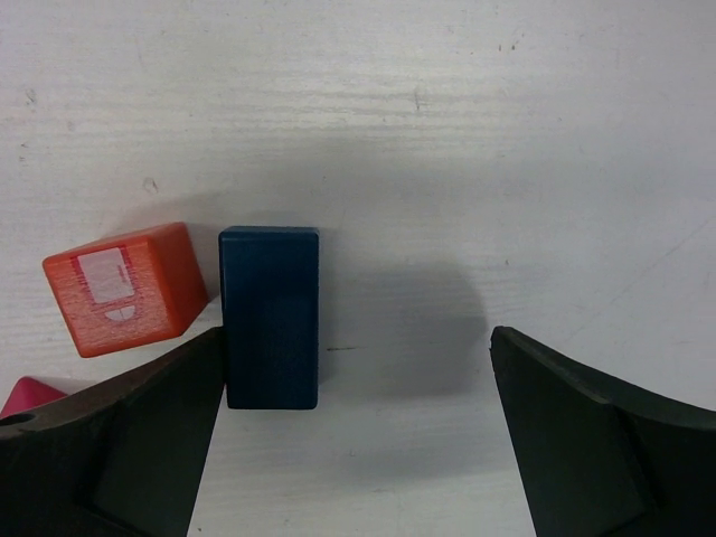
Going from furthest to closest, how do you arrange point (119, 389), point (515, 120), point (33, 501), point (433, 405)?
point (433, 405) > point (515, 120) > point (119, 389) > point (33, 501)

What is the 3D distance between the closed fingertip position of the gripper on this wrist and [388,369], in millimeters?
21

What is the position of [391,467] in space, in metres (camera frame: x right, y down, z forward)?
(0.009, 0.074, 0.169)

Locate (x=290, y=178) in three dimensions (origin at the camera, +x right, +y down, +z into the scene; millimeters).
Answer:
(-24, -31, 140)

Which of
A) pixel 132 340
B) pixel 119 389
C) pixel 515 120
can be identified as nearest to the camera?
pixel 119 389

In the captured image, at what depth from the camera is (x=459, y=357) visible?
0.160 metres

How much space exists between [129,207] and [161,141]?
0.023m

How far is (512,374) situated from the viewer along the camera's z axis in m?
0.129

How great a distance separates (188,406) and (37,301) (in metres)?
0.073

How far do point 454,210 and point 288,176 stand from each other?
5.6cm

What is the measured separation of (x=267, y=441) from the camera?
0.163 metres

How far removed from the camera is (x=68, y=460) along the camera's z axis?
2.71 inches

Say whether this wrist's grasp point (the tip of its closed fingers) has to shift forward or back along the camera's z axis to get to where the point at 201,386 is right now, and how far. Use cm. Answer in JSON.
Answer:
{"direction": "back", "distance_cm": 2.4}

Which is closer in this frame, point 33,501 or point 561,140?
point 33,501

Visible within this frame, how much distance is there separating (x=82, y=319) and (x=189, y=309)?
0.027 meters

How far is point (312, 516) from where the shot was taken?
0.172 m

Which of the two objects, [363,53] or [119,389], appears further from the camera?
[363,53]

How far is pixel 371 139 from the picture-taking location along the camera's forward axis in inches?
5.45

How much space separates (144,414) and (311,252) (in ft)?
0.200

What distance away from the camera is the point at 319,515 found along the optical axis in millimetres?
172

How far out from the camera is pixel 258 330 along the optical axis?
0.443 feet

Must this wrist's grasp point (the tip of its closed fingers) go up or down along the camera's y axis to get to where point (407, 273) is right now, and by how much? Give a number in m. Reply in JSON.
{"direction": "up", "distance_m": 0.019}

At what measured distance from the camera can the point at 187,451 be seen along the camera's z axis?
4.49 inches

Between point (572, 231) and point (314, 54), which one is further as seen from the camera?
point (572, 231)

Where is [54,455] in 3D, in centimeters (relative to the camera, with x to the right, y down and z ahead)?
(-4.7, 2.7, 6.6)

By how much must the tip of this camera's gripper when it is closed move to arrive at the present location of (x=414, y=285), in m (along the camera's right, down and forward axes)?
(0.018, -0.014, 0.002)

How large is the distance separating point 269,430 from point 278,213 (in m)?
0.080
